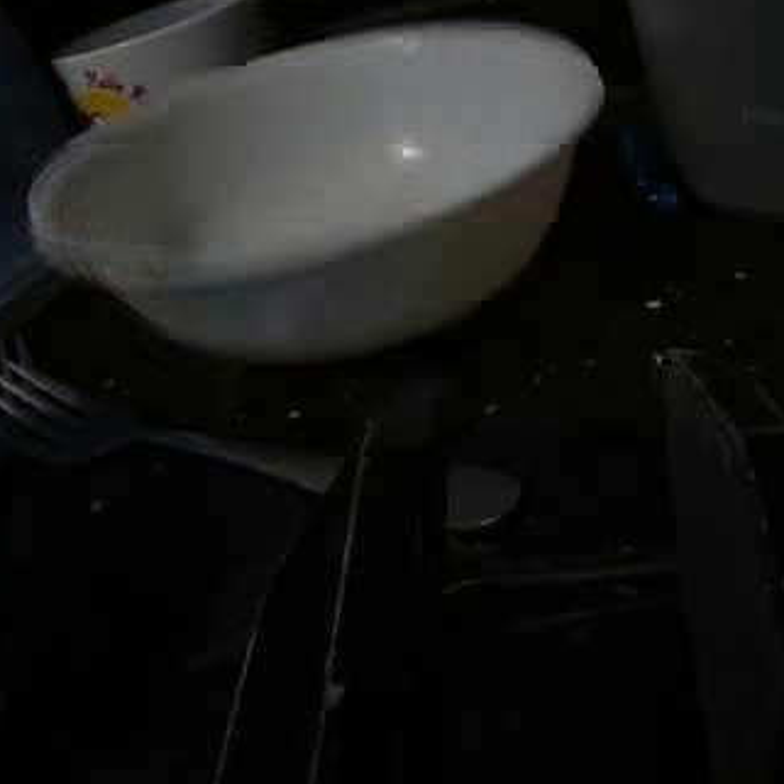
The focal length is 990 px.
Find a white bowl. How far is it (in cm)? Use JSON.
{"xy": [323, 189], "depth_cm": 32.5}
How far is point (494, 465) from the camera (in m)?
0.21
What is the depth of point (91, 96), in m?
0.36
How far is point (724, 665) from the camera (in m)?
0.08
